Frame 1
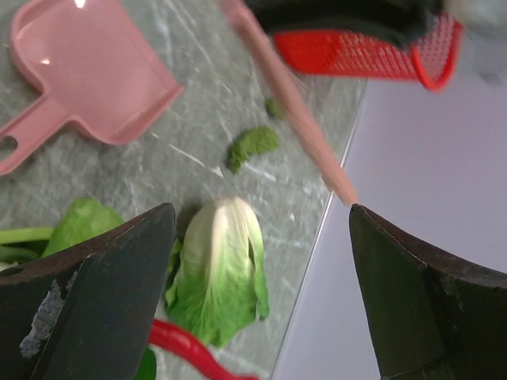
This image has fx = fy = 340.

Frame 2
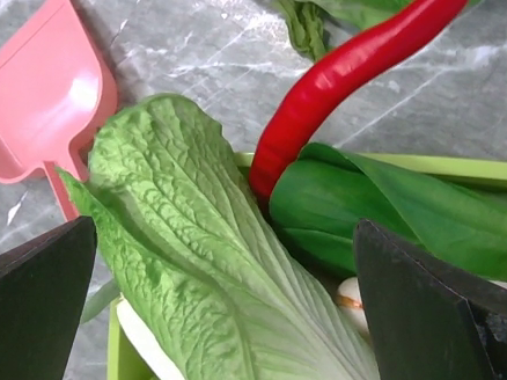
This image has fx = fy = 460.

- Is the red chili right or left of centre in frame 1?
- left
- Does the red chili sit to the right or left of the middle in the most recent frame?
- right
